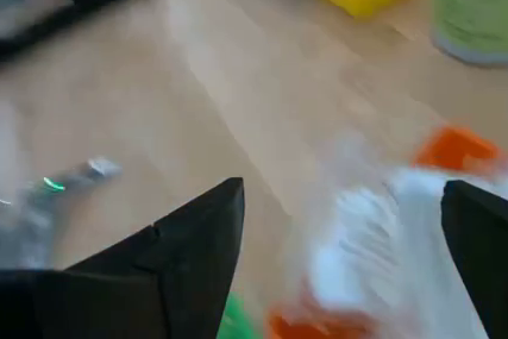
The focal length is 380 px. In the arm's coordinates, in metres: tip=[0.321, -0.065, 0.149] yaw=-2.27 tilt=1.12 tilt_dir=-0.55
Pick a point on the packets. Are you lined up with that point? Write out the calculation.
Packets: pixel (397, 221)
Going straight down, the gripper lands at: (375, 280)
Offset right in the image ≈ 0.013 m
Offset up in the image ≈ 0.022 m
Image right, in the arm's axes = (cos(yaw), sin(yaw)) = (cos(-2.27), sin(-2.27)) = (-0.644, -0.765)
Image up, in the arm's axes = (-sin(yaw), cos(yaw)) = (0.765, -0.644)
Move = offset right × image right + offset up × image up = 0.013 × (-0.644, -0.765) + 0.022 × (0.765, -0.644) = (0.008, -0.024) m
Target = tip + move = (0.321, -0.065) + (0.008, -0.024) = (0.329, -0.089) m
Distance to move = √(0.008² + (-0.024)²) = 0.025 m
Lined up (within 0.02 m)? 0.025 ≥ 0.02, so no
